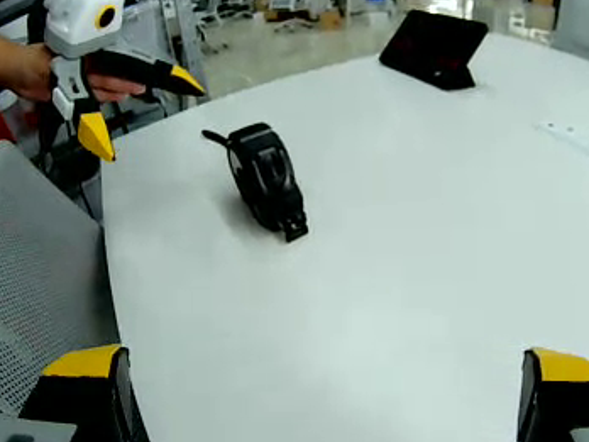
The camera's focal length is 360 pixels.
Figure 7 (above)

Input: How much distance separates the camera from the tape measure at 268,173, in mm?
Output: 313 mm
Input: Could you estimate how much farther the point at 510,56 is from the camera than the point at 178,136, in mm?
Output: 82 mm
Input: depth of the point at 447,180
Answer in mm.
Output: 344 mm
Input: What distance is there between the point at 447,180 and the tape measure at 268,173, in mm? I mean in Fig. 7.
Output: 183 mm
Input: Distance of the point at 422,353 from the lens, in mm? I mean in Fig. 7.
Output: 217 mm
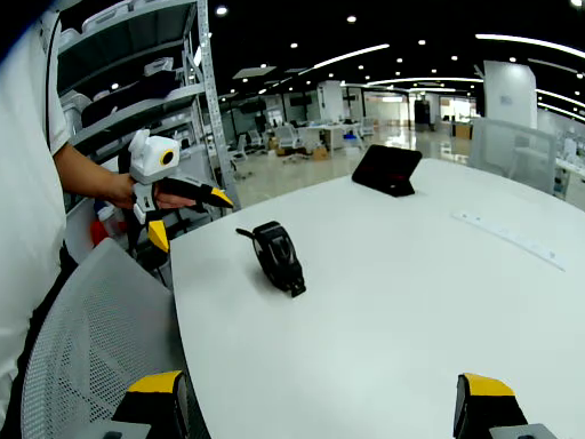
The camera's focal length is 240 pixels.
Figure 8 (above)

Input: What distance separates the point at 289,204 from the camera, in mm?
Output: 639 mm
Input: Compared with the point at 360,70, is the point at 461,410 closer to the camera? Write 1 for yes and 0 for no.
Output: 1
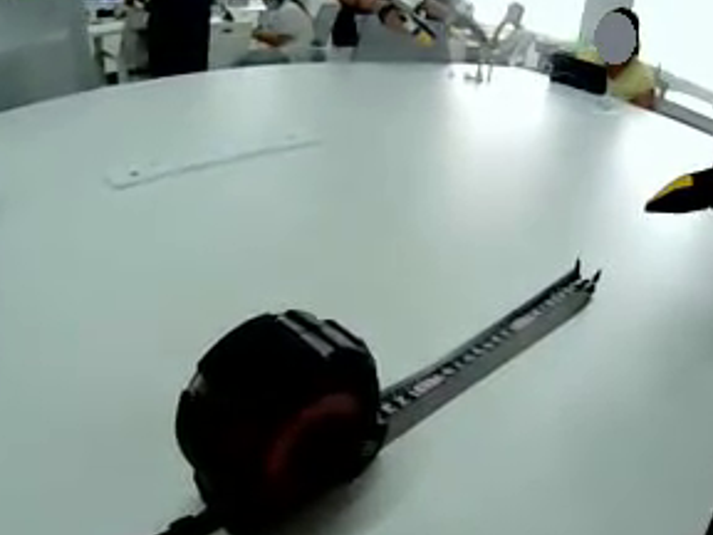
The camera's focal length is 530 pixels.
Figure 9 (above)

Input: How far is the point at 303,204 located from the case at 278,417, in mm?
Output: 359 mm
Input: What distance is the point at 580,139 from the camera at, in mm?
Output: 953 mm
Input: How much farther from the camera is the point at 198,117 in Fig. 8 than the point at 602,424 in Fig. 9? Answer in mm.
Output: 1165 mm
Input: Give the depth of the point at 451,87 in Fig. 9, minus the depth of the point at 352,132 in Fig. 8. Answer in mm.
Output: -3074 mm
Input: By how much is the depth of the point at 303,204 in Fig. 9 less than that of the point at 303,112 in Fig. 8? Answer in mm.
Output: 5201 mm
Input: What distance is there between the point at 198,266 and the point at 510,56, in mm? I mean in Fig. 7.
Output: 743 mm
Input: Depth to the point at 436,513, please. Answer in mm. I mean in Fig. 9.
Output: 223 mm
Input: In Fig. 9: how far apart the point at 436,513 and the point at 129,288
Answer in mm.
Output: 268 mm
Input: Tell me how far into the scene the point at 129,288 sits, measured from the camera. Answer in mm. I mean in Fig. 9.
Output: 363 mm
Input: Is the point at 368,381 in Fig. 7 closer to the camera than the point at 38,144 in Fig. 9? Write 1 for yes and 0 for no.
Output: 1
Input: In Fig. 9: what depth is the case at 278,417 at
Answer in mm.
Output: 174 mm
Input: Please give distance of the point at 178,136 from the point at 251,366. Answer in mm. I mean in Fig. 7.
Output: 411 mm
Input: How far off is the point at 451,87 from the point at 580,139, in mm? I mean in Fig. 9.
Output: 412 mm
